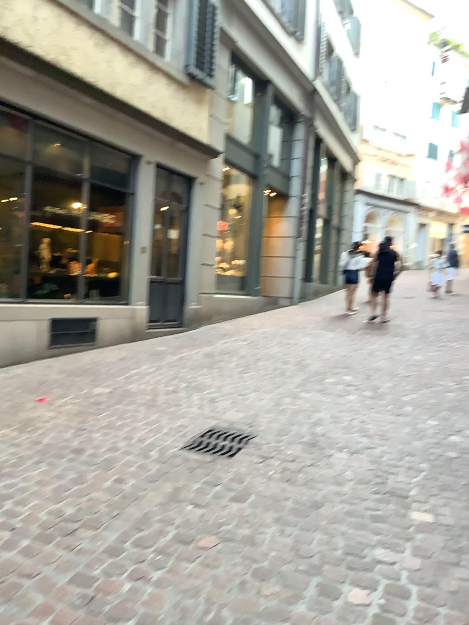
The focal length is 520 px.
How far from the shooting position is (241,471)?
3.01 metres

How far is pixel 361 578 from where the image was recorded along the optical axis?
205cm

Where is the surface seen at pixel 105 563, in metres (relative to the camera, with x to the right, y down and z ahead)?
(-0.52, 1.05, 2.12)

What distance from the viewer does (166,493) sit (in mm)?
2723

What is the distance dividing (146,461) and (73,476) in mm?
437

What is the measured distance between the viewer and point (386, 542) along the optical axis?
2314 millimetres

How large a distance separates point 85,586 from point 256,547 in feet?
2.35

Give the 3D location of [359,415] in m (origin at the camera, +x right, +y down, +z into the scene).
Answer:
(0.99, 0.86, 4.10)

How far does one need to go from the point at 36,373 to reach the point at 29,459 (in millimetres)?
1983

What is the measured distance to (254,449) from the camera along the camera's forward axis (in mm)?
3352

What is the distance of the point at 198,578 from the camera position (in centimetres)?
203

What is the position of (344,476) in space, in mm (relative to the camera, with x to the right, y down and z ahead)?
(635, 977, 2982)

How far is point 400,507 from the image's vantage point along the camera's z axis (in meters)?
2.64

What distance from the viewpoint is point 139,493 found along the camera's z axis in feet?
8.91

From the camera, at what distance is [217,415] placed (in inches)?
158
